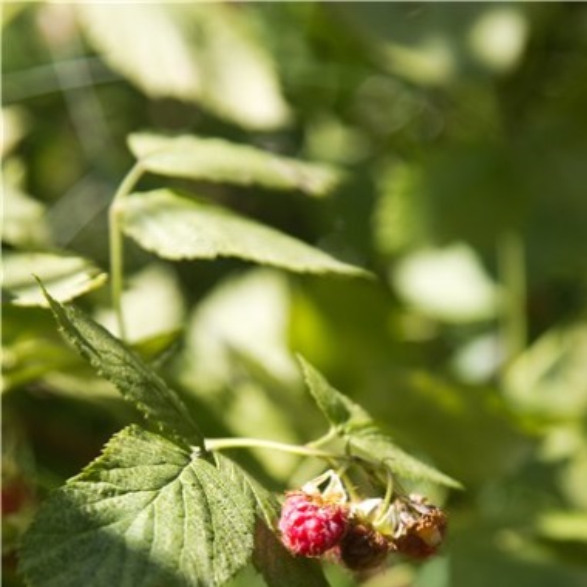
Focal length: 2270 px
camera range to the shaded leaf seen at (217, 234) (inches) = 19.4
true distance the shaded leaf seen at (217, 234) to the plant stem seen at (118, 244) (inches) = 1.3
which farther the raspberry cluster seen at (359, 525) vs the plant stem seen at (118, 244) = plant stem
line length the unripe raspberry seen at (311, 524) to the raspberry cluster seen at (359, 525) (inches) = 0.5
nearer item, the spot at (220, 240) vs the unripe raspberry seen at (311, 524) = unripe raspberry seen at (311, 524)
